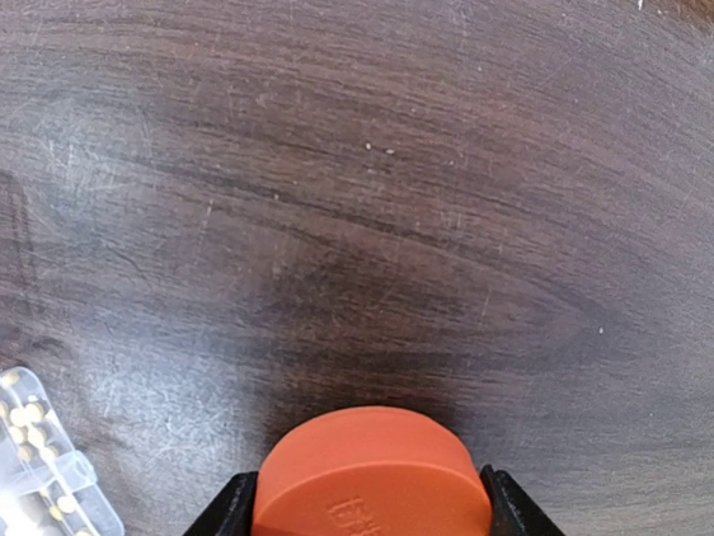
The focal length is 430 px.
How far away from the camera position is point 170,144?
9.5 cm

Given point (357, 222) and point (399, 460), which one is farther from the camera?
point (357, 222)

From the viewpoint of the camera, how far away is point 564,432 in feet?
0.353

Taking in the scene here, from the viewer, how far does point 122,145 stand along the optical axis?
0.094m

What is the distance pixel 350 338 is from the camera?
0.101 meters

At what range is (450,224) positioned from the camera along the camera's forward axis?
0.101m

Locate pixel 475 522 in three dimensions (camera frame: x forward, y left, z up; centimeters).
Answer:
(7.5, -2.4, -5.2)

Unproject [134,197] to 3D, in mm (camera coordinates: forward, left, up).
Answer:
(96, 55, 17)

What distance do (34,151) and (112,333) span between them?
0.180 ft

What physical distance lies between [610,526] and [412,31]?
0.549 ft

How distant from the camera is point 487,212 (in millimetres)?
102

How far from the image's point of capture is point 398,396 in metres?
0.103

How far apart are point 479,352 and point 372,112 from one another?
0.064 m

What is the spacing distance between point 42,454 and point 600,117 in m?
0.186

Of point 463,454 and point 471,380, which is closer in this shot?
point 463,454

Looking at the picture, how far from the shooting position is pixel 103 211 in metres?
0.095

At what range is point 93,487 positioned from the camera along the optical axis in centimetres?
9.9

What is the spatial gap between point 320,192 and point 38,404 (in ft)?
0.329

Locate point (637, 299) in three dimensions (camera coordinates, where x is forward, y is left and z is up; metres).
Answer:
(0.106, -0.081, -0.009)

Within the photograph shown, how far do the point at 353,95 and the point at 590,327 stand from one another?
87 mm
